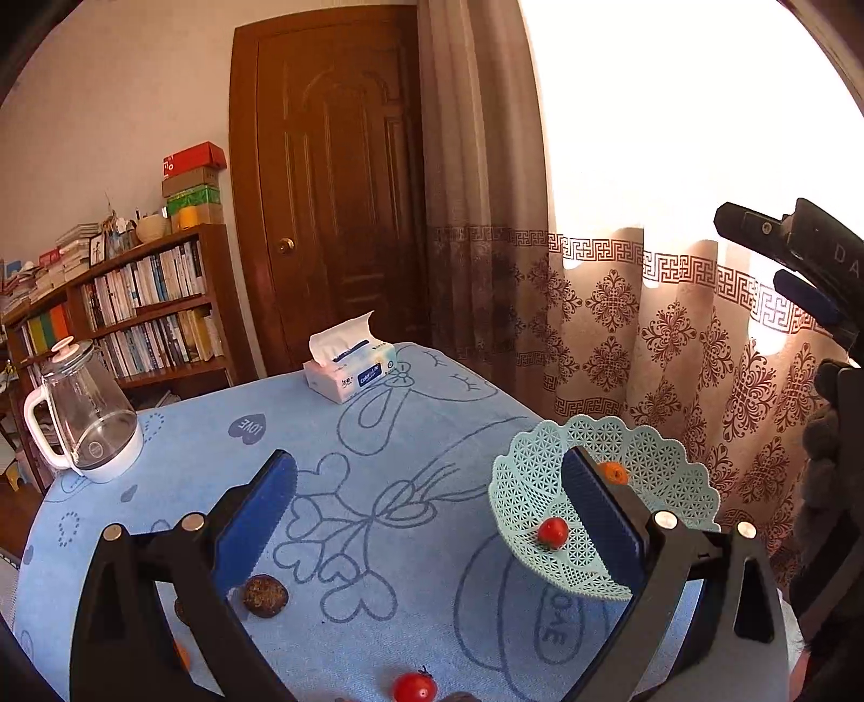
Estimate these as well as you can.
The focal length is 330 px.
For a two-finger grasp, how wide is the tissue box (cm)?
=> 13.5 cm
Which is nearer in depth, the wooden door or the red cherry tomato?
=> The red cherry tomato
Can you tell how far the brown wrinkled fruit is from the camera (cm)?
=> 18.5 cm
